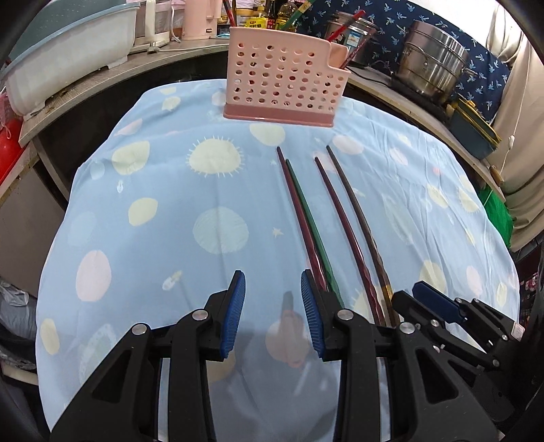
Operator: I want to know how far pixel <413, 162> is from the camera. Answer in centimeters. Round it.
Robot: 31
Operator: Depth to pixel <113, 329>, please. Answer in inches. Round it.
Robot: 4
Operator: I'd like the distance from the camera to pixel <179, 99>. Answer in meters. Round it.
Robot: 0.28
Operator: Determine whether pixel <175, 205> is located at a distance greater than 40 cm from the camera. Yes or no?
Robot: no
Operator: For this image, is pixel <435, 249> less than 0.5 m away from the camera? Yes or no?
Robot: yes
